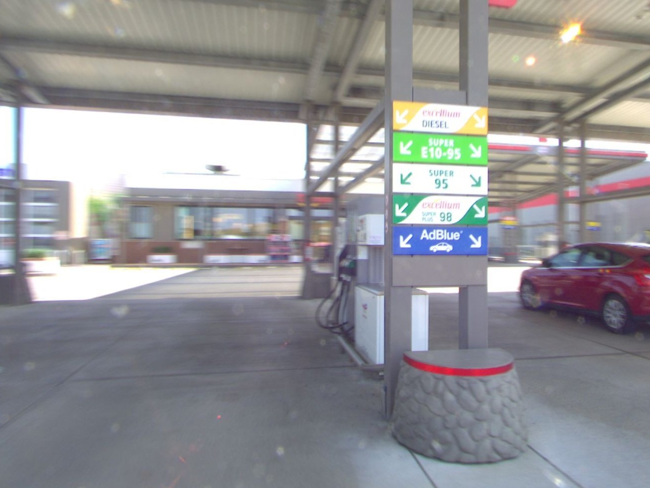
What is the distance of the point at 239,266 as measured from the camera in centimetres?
2370

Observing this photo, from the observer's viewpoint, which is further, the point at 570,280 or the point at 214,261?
the point at 214,261

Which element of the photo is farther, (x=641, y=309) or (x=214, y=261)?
(x=214, y=261)

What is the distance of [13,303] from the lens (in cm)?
1122

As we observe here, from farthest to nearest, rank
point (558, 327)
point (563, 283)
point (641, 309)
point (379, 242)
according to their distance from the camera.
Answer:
point (563, 283) → point (558, 327) → point (641, 309) → point (379, 242)

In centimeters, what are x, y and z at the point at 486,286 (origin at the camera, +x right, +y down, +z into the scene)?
(140, 35, 415)

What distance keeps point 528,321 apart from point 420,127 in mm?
6241

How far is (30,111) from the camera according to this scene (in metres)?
11.4

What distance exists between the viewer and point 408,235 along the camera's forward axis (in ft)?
13.4

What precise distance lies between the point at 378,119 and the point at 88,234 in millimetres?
23695

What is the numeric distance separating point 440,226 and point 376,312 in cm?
155

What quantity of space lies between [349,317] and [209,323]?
299 cm

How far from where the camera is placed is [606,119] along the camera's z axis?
46.4 ft

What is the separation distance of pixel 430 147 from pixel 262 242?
2251 cm

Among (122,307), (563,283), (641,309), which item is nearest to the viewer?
(641,309)

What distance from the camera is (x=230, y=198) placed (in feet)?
80.2

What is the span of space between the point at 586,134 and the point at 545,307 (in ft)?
17.8

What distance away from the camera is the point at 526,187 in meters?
37.4

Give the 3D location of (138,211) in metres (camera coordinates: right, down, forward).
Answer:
(-10.23, -1.73, 28.07)

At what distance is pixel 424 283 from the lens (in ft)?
13.5

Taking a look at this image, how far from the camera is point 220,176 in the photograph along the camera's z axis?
85.3 ft

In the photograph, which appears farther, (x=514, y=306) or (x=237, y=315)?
(x=514, y=306)

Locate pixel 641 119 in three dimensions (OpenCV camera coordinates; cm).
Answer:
(958, -360, 1405)
